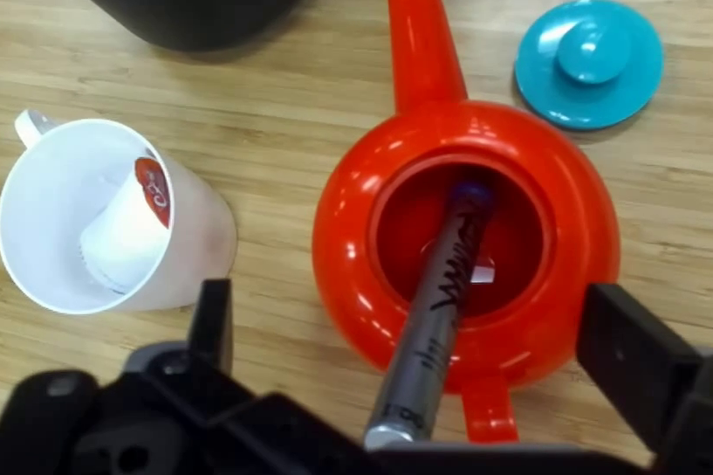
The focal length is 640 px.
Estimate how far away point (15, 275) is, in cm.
23.6
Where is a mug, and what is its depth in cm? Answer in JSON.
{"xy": [203, 235], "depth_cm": 25.8}
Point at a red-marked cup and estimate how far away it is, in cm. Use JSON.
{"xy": [125, 243], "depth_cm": 26.1}
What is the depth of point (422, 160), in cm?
21.0
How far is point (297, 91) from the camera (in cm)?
30.8
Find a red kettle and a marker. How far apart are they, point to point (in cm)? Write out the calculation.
Red kettle: at (579, 230), depth ≈ 19.4 cm
Marker: at (435, 322), depth ≈ 17.3 cm
Offset across the image ≈ 5.4 cm
Depth offset = 19.4 - 17.3 = 2.1 cm
Straight-line distance = sqrt(offset across the image^2 + depth offset^2) = sqrt(5.4^2 + 2.1^2) = 5.8 cm
